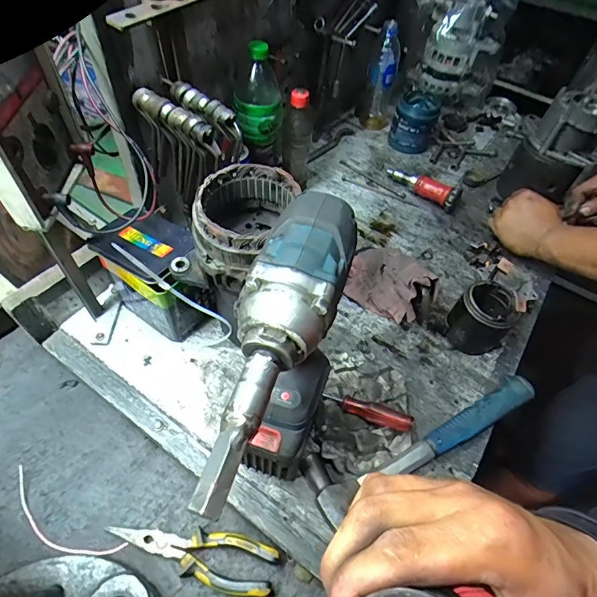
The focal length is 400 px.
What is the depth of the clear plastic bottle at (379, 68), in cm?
85.6
